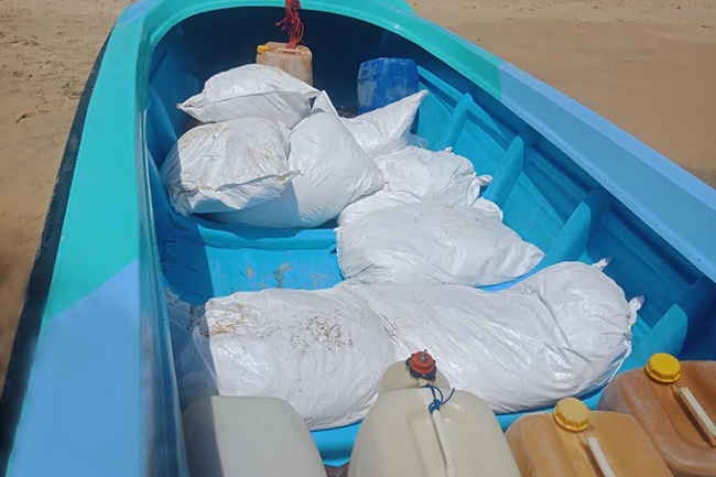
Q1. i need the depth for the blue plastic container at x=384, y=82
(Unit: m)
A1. About 3.816 m from the camera.

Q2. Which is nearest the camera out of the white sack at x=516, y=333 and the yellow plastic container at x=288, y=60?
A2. Should be the white sack.

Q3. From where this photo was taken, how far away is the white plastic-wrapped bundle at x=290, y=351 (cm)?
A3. Looks like 190.9 cm.

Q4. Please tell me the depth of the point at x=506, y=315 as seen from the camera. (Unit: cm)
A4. It's roughly 214.3 cm from the lens.

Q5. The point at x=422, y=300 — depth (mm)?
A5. I'd estimate 2200 mm.

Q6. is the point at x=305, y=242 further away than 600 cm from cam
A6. no

